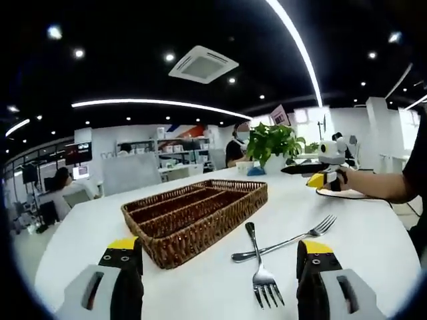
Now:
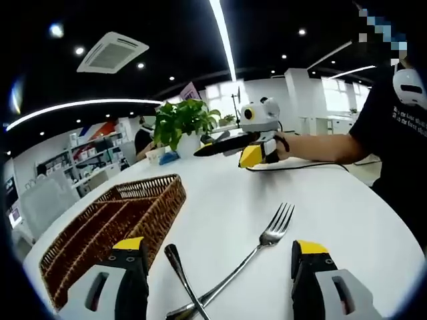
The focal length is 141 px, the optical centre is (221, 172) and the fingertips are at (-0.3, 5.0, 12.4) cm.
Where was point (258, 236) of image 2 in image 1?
[309, 230]
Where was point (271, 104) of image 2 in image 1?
[340, 143]
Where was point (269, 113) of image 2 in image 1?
[338, 150]
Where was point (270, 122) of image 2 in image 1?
[337, 157]
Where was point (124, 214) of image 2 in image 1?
[219, 197]
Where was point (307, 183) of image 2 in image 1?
[356, 211]
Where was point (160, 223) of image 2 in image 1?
[248, 208]
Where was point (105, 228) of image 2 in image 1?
[200, 202]
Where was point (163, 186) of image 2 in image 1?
[252, 188]
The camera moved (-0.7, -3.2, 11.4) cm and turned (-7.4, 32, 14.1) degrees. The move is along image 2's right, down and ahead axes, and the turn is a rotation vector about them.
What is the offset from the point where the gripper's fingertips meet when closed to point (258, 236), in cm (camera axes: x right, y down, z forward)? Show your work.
In image 1: (309, 230)
Lens distortion: large, but it has little effect on this depth
With the camera's turn undone = (309, 230) rotated by (7.4, -32, -14.1) degrees = (227, 192)
Disparity in y = 192 - 236 = -44 px
Pixels from centre = 192 - 172 = 20 px
Depth = (focal length · move down - pixels from centre · move ahead) / disparity = (141 · (-3.2) - 20 · 11.4) / (-44) = (-451.2 - 228) / (-44) = -679.2 / (-44) = 15.4 cm
Right of the camera ≈ 4.5 cm
Down from the camera ≈ 7.6 cm
From the fingertips = (right, down, depth) - fingertips = (4.5, 7.6, 15.4) - (-0.3, 5.0, 12.4) = (4.8, 2.6, 3.0) cm
Between the fingers? no
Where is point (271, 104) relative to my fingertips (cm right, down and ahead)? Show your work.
In image 1: (340, 143)
Lens distortion: too large to triangulate
Estimated depth ≈ 25.7 cm
Right of the camera ≈ 10.5 cm
Down from the camera ≈ -14.4 cm
From the fingertips = (right, down, depth) - fingertips = (10.5, -14.4, 25.7) - (-0.3, 5.0, 12.4) = (10.8, -19.4, 13.3) cm
Between the fingers? no
